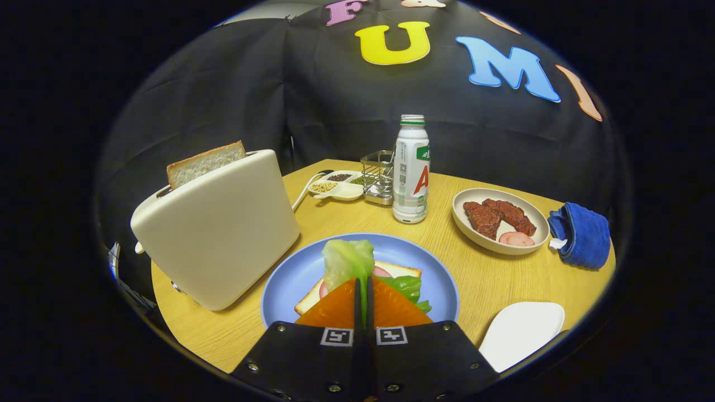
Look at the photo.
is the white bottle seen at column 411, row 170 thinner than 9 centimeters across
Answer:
Yes
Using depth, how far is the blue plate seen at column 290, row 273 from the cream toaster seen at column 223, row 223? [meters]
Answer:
Roughly 0.109 meters.
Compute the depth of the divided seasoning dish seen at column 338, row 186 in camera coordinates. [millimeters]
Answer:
It's about 447 millimeters away.
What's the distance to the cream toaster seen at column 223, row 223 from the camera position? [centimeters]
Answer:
Looks like 15.6 centimeters.
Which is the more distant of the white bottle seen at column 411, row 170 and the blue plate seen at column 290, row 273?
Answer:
The white bottle is farther.
